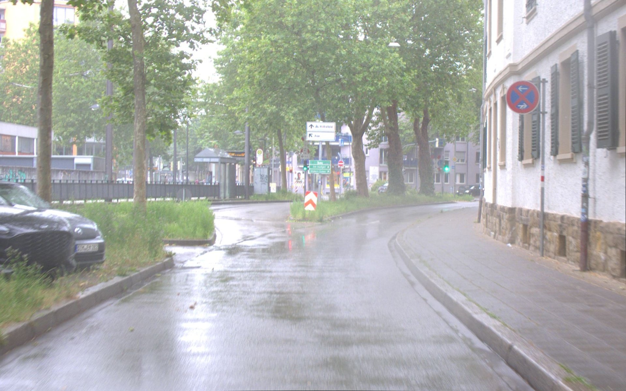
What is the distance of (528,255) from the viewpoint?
19.5 meters

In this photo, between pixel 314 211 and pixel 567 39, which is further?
pixel 314 211

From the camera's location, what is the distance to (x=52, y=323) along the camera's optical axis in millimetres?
10713

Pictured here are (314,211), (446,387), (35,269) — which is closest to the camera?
(446,387)

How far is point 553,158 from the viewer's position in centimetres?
1962

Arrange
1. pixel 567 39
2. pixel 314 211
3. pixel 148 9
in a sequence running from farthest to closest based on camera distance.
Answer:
pixel 314 211 → pixel 148 9 → pixel 567 39

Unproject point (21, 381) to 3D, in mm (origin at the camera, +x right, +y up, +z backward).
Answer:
(-1978, -1286, -7631)

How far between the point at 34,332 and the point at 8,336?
0.90m

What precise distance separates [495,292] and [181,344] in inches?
182

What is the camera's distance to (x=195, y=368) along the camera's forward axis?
324 inches

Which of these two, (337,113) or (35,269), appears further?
(337,113)

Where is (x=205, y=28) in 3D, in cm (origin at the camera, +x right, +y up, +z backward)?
(-287, 442, -3052)

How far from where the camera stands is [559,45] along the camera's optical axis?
19.5m

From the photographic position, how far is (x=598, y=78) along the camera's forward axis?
16558 millimetres

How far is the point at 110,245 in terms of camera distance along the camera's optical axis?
55.6ft

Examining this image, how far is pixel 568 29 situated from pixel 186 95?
13.8 m

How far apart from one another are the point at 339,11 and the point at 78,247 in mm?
42784

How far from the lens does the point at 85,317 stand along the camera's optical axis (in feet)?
37.2

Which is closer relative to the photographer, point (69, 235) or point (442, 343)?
point (442, 343)

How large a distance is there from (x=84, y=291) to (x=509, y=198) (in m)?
15.6

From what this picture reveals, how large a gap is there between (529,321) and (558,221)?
31.3 ft

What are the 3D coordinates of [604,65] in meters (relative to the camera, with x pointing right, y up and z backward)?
(4.19, 1.78, -15.95)

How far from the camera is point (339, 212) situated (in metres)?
49.3
